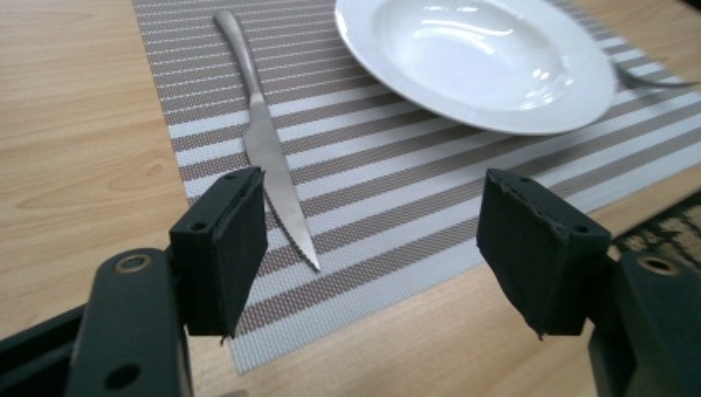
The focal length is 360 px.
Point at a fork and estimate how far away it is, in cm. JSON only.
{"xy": [632, 80], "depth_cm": 32.4}
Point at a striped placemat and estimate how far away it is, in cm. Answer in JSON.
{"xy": [395, 189], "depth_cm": 21.4}
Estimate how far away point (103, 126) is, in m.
0.21
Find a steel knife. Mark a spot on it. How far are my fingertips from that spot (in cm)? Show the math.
Where the fingertips would meet: pixel (366, 183), depth ≈ 10.8 cm
Steel knife: pixel (265, 141), depth ≈ 22.0 cm
Forward = object depth - fingertip depth = 22.0 - 10.8 = 11.2 cm
Right of the fingertips ≈ -5.7 cm
Down from the fingertips ≈ -3.0 cm
Straight-line distance = sqrt(forward^2 + right^2 + down^2) = sqrt(11.2^2 + (-5.7)^2 + (-3.0)^2) = 12.9 cm
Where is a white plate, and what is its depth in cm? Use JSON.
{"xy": [480, 58], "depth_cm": 29.9}
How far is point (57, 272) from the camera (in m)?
0.16
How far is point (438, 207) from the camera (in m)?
0.21
